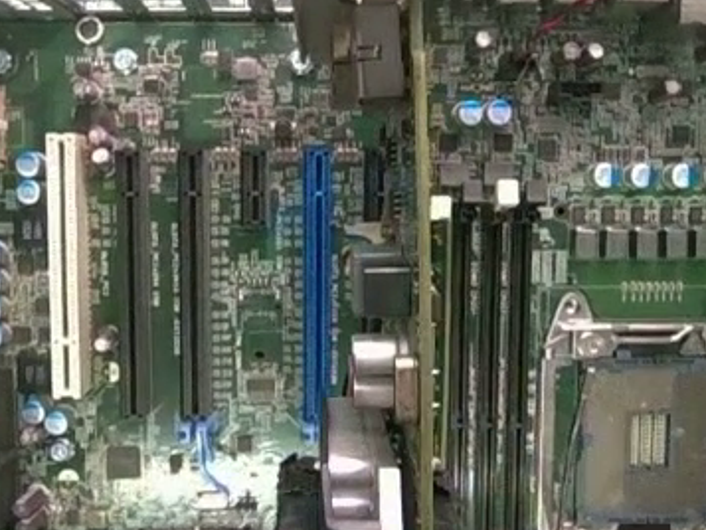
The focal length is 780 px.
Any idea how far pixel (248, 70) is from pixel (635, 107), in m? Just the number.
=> 0.131
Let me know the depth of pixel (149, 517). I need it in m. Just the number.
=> 0.268
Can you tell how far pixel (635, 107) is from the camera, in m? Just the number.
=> 0.266
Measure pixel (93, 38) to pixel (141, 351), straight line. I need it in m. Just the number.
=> 0.105
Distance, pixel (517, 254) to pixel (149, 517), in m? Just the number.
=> 0.155
